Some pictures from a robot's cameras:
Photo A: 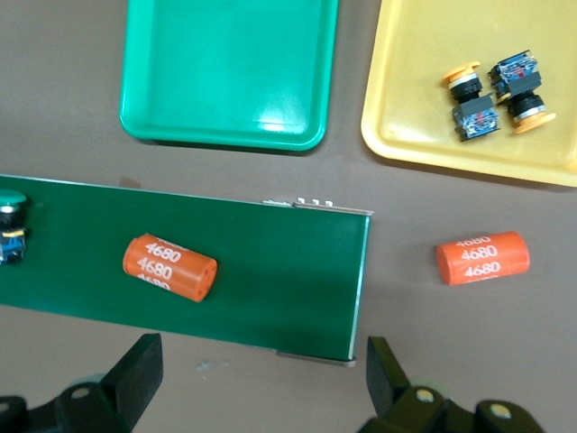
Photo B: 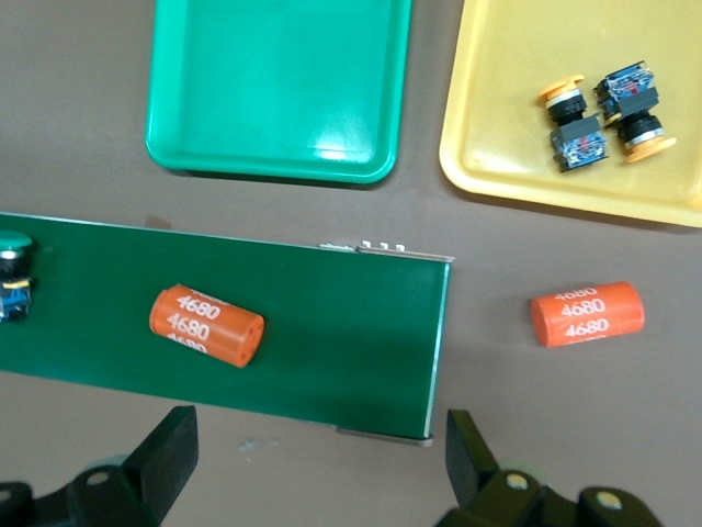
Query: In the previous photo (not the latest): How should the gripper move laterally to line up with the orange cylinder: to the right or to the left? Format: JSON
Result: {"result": "left"}
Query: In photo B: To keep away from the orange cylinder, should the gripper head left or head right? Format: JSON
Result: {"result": "right"}
